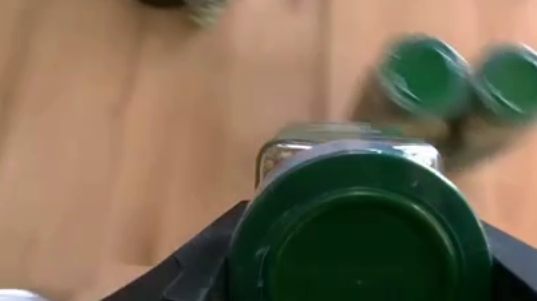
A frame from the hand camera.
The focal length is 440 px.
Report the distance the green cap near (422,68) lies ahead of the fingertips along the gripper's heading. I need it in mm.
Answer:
119 mm
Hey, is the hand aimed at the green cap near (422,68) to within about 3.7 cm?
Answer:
No
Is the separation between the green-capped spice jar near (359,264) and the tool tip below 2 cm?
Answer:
No
